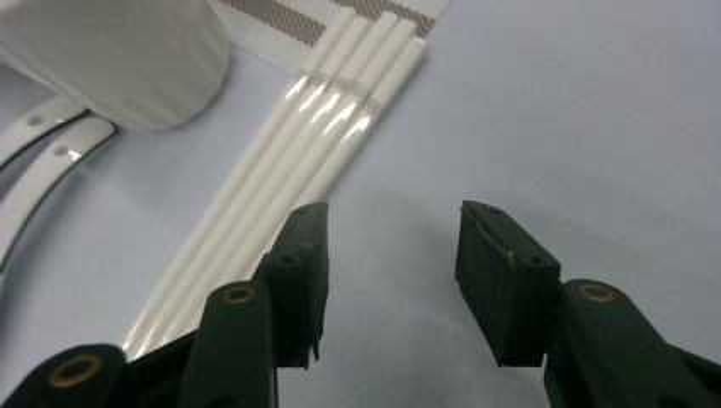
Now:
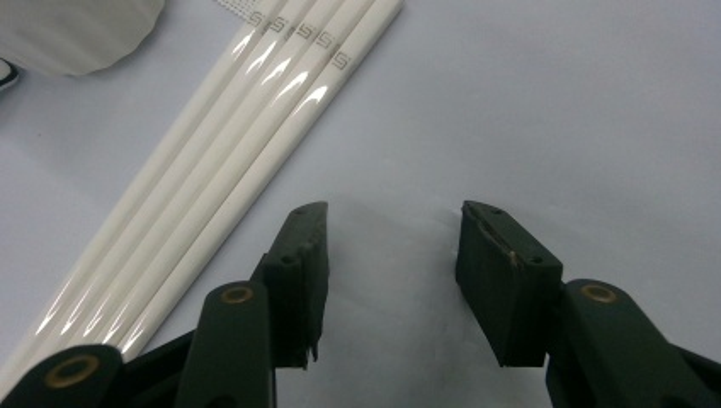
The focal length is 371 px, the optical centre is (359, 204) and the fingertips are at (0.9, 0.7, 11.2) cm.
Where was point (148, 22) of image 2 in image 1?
[216, 84]
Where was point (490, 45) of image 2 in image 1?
[507, 78]
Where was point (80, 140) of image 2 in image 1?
[163, 181]
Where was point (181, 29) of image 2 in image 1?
[242, 87]
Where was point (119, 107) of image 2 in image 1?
[193, 154]
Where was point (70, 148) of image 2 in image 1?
[155, 188]
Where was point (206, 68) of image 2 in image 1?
[262, 118]
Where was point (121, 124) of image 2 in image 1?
[194, 167]
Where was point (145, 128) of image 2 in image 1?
[213, 169]
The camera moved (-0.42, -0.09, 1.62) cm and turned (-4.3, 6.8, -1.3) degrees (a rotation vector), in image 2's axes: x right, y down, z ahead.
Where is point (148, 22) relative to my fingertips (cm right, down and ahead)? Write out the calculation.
In image 1: (216, 84)
Lens distortion: small
Without the rotation = (216, 84) rotated by (4.3, -6.8, 1.3) degrees = (161, 41)
Shift in y = 41 - 22 = 19 px
Pixels from centre = 41 - 204 = -163 px
Depth = (focal length * move down - pixels from centre * move ahead) / shift = (371 * (-0.09) - (-163) * 1.62) / 19 = (-33.39 - (-264.06)) / 19 = 230.67 / 19 = 12.1 cm
Right of the camera = (x - centre x) * depth / focal length = (148 - 359) * 12.1 / 371 = -6.9 cm
Down from the camera = (y - centre y) * depth / focal length = (22 - 204) * 12.1 / 371 = -5.9 cm
Offset = (right, down, depth) - fingertips = (-6.9, -5.9, 12.1) - (0.9, 0.7, 11.2) = (-7.8, -6.6, 0.9) cm
Between the fingers? no
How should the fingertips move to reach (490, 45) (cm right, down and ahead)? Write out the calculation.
In image 1: (507, 78)
Lens distortion: small
Without the rotation = (507, 78) rotated by (4.3, -6.8, 1.3) degrees = (464, 55)
Shift in x = 464 - 490 = -26 px
Pixels from centre = 464 - 359 = 105 px
Depth = (focal length * move right - pixels from centre * move ahead) / shift = (371 * (-0.42) - 105 * 1.62) / (-26) = (-155.82 - 170.1) / (-26) = -325.92 / (-26) = 12.5 cm
Right of the camera = (x - centre x) * depth / focal length = (490 - 359) * 12.5 / 371 = 4.4 cm
Down from the camera = (y - centre y) * depth / focal length = (45 - 204) * 12.5 / 371 = -5.4 cm
Offset = (right, down, depth) - fingertips = (4.4, -5.4, 12.5) - (0.9, 0.7, 11.2) = (3.5, -6.1, 1.3) cm
Between the fingers? no
